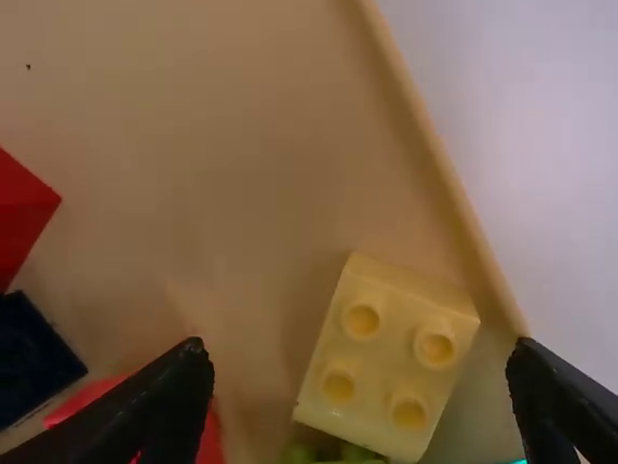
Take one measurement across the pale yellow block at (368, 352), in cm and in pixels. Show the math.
True size: about 3.1 cm
Edge pixels: (319, 334), (454, 383)
Size in the image = sqrt((454 - 319)^2 + (383 - 334)^2) = 144 px
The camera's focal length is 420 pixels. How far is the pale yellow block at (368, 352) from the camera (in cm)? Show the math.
Distance = focal length * true size / size in the image = 420 * 3.1 / 144 = 9.0 cm
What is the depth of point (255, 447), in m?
0.12
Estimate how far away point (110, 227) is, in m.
0.12
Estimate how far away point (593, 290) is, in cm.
10.7
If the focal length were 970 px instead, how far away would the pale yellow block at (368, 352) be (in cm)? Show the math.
Distance = focal length * true size / size in the image = 970 * 3.1 / 144 = 20.9 cm
